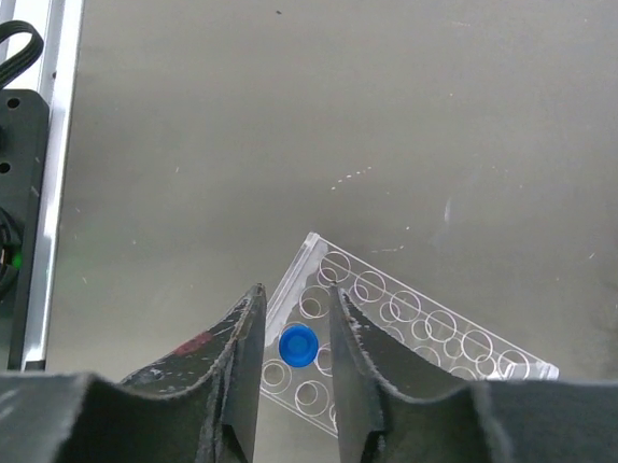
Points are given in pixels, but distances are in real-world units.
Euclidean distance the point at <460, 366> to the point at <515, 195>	11.0 cm
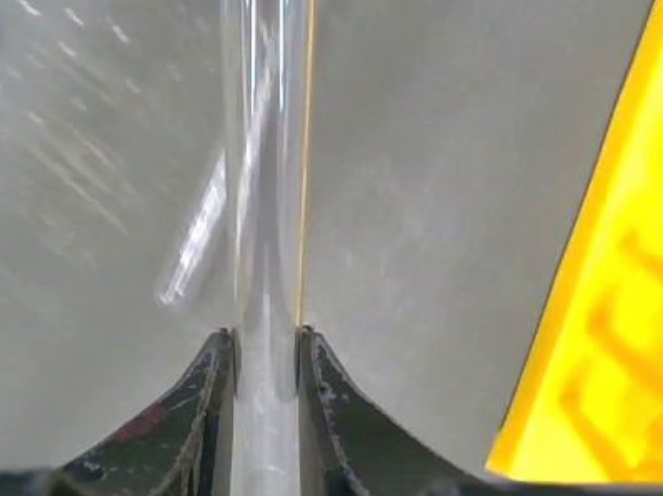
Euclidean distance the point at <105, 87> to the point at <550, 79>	16.0 cm
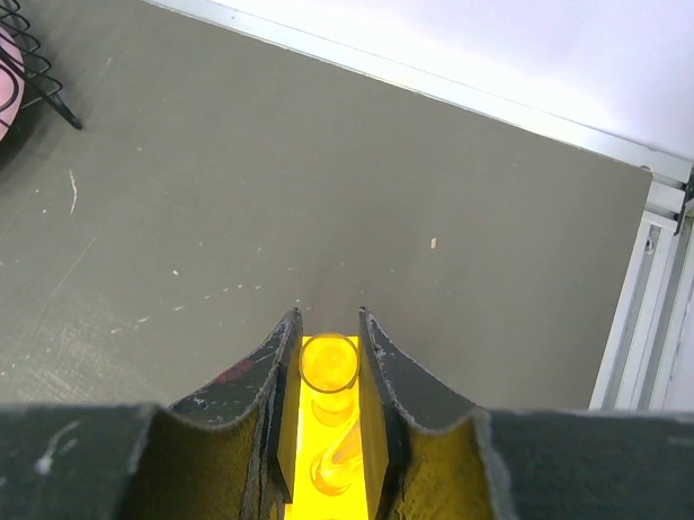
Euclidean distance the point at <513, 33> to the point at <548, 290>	19.6 cm
